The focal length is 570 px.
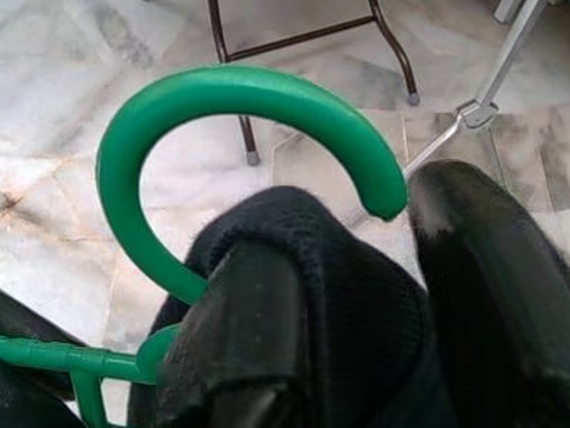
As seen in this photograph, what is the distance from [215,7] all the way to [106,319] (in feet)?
2.13

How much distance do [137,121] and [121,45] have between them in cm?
138.4

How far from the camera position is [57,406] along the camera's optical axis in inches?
5.51

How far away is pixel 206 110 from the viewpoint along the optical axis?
81 millimetres

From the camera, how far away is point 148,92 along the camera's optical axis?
0.08 m

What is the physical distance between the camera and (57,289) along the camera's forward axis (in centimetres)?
100.4

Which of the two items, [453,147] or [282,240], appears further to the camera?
[453,147]

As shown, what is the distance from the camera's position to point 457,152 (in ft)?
4.27

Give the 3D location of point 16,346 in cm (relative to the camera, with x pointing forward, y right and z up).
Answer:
(14.1, -6.7, -3.3)

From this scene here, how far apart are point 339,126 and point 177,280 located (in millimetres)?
46

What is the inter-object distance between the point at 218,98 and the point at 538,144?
4.713 ft

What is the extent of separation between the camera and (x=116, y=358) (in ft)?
0.43

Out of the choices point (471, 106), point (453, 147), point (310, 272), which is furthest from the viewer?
point (453, 147)

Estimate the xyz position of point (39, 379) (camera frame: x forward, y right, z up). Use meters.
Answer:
(0.144, -0.062, -0.042)

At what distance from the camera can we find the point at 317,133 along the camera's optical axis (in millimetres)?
80

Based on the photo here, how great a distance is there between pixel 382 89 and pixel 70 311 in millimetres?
868

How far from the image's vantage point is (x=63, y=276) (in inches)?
40.07

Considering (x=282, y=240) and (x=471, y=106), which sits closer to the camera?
(x=282, y=240)

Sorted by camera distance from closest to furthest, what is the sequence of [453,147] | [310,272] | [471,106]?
[310,272]
[471,106]
[453,147]

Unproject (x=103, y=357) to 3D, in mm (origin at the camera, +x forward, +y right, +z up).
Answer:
(132, -42, -33)

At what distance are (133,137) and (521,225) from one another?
0.06 meters

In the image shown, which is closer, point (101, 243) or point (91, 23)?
point (101, 243)

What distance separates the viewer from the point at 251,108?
0.08m
